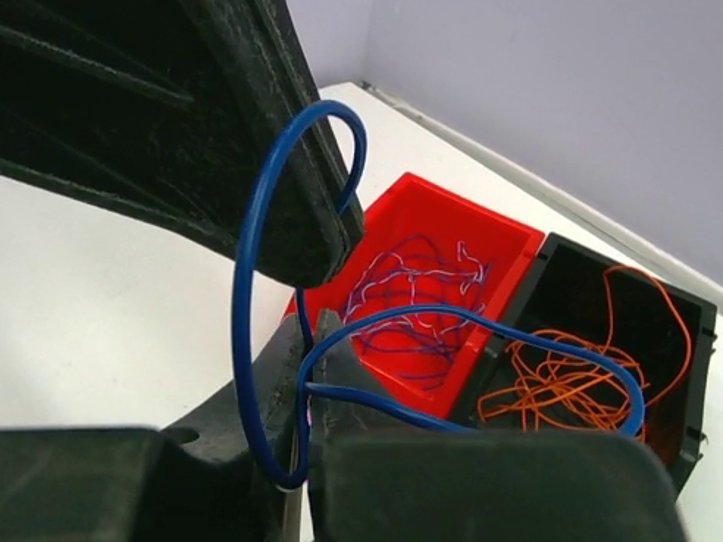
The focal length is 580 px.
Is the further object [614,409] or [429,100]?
[429,100]

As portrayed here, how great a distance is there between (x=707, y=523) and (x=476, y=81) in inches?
19.23

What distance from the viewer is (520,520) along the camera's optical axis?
3.1 cm

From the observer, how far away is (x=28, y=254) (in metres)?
0.45

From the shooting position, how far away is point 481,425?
1.253 feet

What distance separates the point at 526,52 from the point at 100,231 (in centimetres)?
46.0

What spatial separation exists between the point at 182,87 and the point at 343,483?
0.235 feet

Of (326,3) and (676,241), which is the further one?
(326,3)

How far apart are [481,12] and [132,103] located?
62.1 centimetres

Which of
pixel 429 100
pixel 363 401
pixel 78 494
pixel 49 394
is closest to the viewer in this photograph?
pixel 78 494

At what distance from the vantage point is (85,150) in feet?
0.32

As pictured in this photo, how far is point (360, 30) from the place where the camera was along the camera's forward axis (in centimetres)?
75.5

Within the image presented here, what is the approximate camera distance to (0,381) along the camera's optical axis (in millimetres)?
365

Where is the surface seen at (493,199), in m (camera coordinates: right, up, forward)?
(0.135, 0.075, 0.605)

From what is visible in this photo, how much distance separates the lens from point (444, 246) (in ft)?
1.55

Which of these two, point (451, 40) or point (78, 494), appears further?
point (451, 40)

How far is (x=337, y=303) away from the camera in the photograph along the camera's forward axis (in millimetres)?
438

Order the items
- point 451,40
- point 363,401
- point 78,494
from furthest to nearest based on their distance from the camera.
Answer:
point 451,40 → point 363,401 → point 78,494

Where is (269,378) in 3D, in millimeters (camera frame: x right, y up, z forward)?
(-16, -18, 98)

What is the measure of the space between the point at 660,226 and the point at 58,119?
1.937 ft

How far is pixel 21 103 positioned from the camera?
0.09 m

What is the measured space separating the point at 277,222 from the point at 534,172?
2.001ft

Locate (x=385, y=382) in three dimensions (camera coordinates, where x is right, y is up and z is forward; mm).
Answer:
(14, -68, 358)
